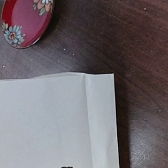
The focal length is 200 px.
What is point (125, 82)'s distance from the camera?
12.50 inches

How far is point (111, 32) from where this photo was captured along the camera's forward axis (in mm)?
323

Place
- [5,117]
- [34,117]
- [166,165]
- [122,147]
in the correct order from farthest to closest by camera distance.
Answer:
[122,147] → [166,165] → [34,117] → [5,117]

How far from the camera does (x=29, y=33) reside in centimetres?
39.9

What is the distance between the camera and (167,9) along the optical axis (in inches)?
10.85

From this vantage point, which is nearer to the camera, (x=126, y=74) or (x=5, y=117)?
(x=5, y=117)

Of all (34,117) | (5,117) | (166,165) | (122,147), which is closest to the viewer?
(5,117)

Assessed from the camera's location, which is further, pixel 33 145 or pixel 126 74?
pixel 126 74

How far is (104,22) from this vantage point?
0.328 meters

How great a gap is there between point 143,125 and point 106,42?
151mm

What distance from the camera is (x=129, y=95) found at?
0.316 m

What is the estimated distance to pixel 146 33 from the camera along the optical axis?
0.968ft

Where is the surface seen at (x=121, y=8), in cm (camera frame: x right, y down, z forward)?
(5.9, -12.5, 31.2)

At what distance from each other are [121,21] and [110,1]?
42 mm

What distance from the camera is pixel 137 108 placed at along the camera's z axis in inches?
12.25

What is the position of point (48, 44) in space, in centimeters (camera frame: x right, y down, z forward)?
(-7.1, -7.6, 38.6)

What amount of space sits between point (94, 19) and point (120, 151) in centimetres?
23.3

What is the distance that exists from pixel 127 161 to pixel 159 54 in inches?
7.53

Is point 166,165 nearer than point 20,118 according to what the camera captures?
No

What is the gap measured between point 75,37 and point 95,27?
0.043m

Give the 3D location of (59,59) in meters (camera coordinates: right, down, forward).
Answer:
(-0.047, -0.046, 0.376)

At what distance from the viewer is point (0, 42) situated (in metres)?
0.459

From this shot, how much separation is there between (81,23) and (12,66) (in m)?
0.197
